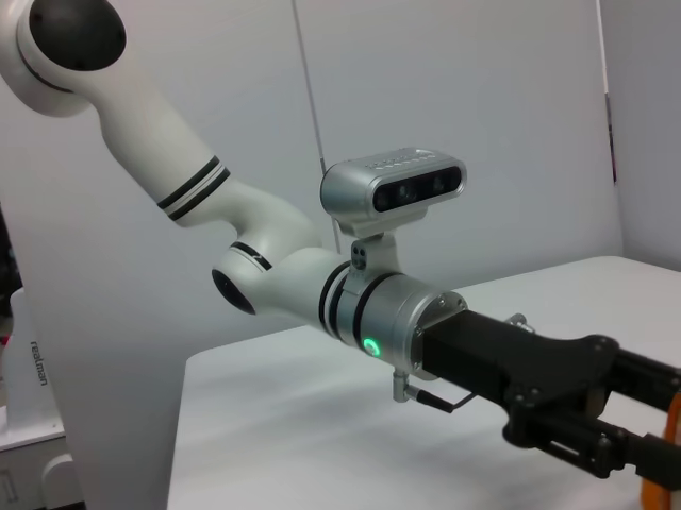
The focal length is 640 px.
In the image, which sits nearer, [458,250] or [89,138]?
[89,138]

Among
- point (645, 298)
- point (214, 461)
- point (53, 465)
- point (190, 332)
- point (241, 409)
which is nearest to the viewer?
point (214, 461)

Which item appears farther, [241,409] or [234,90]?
[234,90]

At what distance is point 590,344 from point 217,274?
304mm

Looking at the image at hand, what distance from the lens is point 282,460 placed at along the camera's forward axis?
1.703 ft

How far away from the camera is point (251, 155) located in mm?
871

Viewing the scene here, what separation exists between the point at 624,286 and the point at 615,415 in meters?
0.332

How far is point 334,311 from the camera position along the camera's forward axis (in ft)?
1.496

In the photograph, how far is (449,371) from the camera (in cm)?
40.0

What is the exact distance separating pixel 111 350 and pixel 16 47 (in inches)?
17.87

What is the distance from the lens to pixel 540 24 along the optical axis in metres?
0.913

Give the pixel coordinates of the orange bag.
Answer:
(654,496)

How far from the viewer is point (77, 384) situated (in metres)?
0.842

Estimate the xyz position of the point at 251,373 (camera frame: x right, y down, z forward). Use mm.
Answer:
(-107, 131, 719)

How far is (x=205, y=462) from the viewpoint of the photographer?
536 mm

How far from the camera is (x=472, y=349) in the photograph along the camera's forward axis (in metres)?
0.389

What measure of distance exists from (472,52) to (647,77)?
23.1 cm

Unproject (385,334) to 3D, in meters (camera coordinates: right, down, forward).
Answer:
(0.025, 0.051, 0.420)
